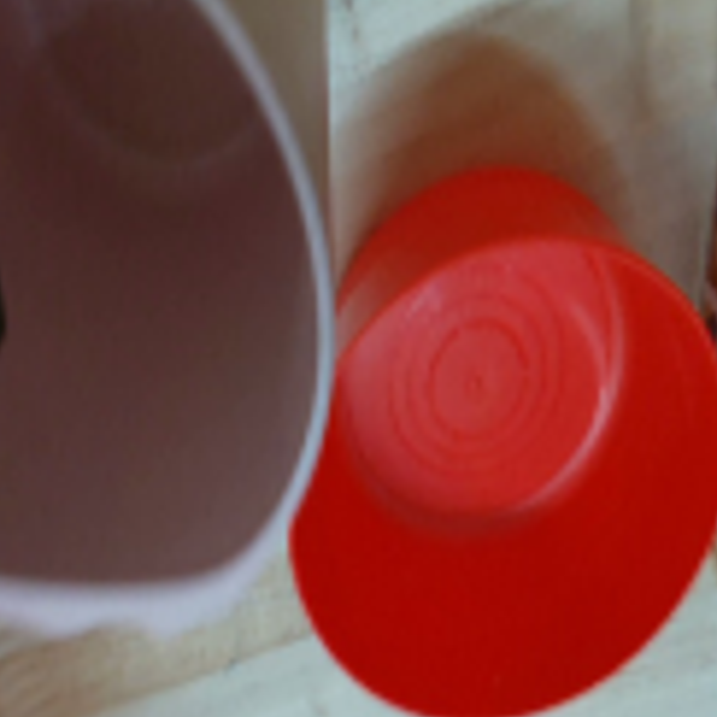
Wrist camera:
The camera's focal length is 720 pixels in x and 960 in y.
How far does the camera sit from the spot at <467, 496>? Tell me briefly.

That's 9.4 inches.

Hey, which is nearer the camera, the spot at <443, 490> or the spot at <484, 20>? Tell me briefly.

The spot at <484, 20> is nearer the lens.

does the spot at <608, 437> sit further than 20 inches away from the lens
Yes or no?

no

